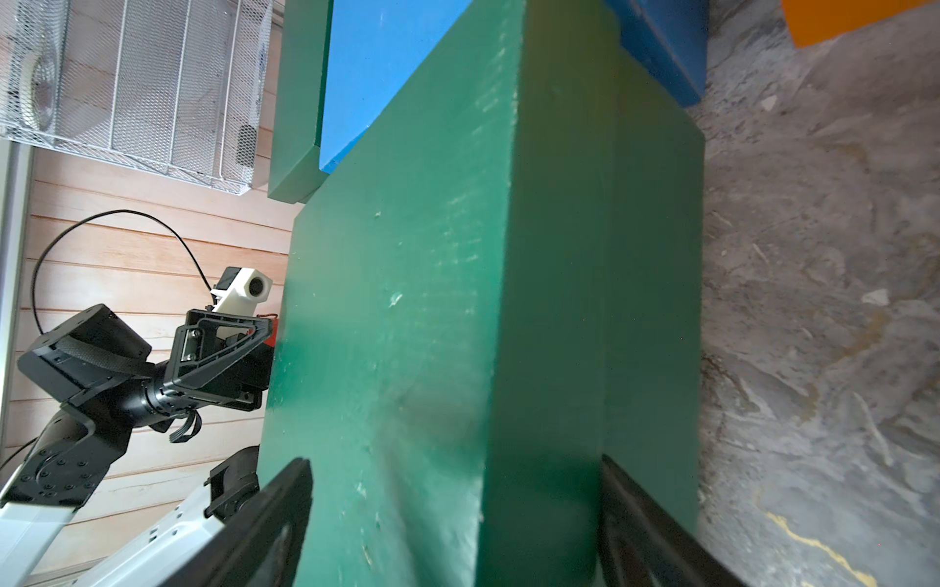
<question>How far forward until the jaws are level with the orange box seen at x=817, y=19? [cm] Format: JSON</question>
<answer>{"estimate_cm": 9.4}</answer>
<question>What horizontal-and-vertical displacement aligns the gripper with the orange box seen at x=817, y=19? [cm] Format: JSON Use signs: + is right and down.</question>
<answer>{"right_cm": 13.8, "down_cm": -11.8}</answer>
